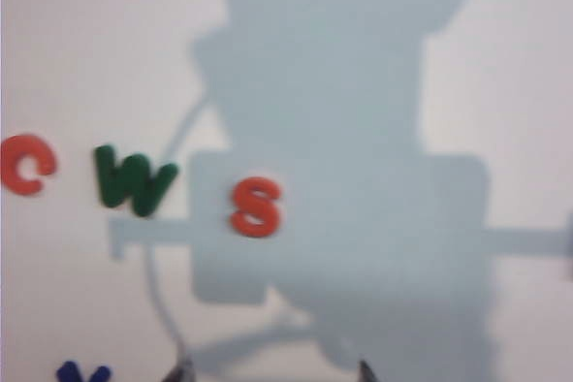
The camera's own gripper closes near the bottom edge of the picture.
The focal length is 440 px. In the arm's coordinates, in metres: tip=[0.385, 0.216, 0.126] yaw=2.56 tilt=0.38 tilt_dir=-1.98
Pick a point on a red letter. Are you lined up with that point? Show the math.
Red letter: pixel (253, 205)
Going straight down, the gripper lands at: (312, 250)
Error right in the image: about -0.023 m
Error up in the image: about 0.019 m
Image right, in the arm's axes = (cos(yaw), sin(yaw)) = (cos(2.56), sin(2.56)) = (-0.836, 0.549)
Image up, in the arm's axes = (-sin(yaw), cos(yaw)) = (-0.549, -0.836)
Move = error right * image right + error up * image up = -0.023 * (-0.836, 0.549) + 0.019 * (-0.549, -0.836) = (0.009, -0.029) m
Target = tip + move = (0.385, 0.216) + (0.009, -0.029) = (0.394, 0.187) m
Distance to move = sqrt(0.009^2 + (-0.029)^2) = 0.030 m
Lined up (within 0.02 m)? 0.030 >= 0.02, so no
